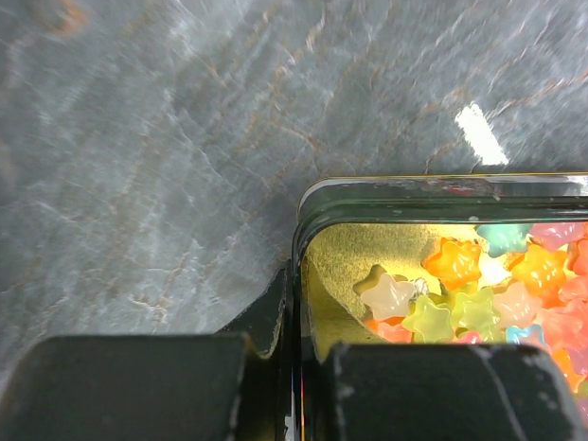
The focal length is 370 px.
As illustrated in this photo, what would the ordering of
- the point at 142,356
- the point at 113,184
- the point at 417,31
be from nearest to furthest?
the point at 142,356, the point at 417,31, the point at 113,184

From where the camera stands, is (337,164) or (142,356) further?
(337,164)

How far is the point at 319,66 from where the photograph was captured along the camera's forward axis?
6.32 inches

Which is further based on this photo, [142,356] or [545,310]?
[545,310]

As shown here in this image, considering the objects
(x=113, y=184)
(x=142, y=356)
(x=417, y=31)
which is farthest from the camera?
(x=113, y=184)

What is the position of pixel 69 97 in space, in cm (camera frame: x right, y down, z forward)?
(-10.5, -5.8, 17.6)

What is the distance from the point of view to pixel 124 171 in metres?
0.181

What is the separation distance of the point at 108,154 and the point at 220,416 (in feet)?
0.582

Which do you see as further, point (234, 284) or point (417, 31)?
point (234, 284)

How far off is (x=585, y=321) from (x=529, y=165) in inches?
2.92

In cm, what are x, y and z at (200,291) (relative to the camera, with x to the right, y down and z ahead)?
(-4.8, 3.7, 19.1)

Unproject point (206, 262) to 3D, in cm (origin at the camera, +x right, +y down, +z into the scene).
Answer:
(-4.4, 2.1, 18.7)

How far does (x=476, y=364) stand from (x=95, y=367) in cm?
3.3

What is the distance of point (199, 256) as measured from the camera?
0.612 ft

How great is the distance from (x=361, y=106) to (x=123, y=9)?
11.3 centimetres

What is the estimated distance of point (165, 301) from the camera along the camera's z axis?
195mm

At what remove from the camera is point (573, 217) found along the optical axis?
0.150m

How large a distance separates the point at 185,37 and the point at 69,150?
0.259ft

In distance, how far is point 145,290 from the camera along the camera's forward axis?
0.637ft

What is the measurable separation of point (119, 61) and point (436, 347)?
0.606ft

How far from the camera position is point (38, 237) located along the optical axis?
0.194m

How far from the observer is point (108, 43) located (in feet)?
0.552

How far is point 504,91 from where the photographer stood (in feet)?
0.507
